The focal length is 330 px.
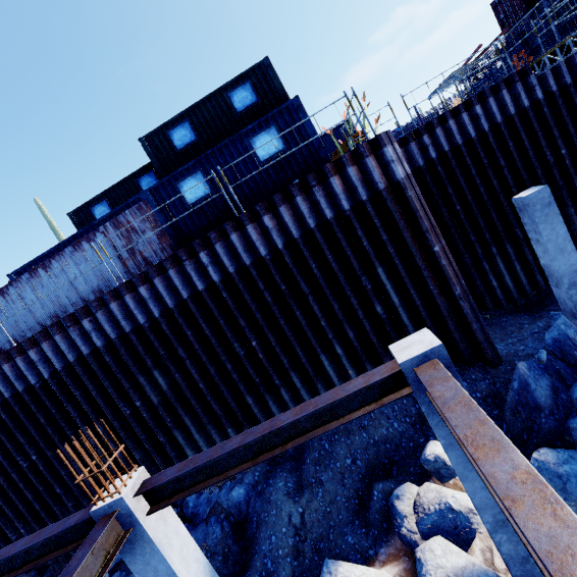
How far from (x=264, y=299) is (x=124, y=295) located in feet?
12.9

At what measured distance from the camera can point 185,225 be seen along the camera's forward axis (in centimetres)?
1127

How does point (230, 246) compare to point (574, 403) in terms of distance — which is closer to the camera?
point (574, 403)

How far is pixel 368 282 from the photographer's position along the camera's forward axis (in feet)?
28.5

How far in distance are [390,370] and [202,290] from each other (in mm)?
6053

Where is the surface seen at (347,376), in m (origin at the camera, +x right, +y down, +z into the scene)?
(1.68, 2.49, 9.39)

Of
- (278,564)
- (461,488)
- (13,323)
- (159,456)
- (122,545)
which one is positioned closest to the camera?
(122,545)

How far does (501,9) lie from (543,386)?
2361 centimetres

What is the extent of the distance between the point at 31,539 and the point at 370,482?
6.81 m

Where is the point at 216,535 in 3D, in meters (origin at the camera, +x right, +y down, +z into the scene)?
(-1.90, 6.55, 9.00)

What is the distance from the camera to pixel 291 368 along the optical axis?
9349 mm

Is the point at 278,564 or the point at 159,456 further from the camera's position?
the point at 159,456

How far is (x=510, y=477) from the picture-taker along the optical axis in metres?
2.34

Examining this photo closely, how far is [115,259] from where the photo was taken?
459 inches

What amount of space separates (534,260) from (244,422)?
12.0 m

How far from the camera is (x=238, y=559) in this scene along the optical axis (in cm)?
857

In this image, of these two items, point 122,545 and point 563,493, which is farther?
point 563,493

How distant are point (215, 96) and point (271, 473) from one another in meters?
13.5

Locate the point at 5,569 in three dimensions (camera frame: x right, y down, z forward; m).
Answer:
(-4.69, 4.64, 5.73)

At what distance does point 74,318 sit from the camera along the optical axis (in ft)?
31.7

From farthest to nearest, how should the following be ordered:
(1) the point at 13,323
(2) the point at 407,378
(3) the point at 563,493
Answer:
1. (1) the point at 13,323
2. (3) the point at 563,493
3. (2) the point at 407,378

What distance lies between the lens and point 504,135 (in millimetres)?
11220

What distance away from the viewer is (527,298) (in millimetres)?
12392
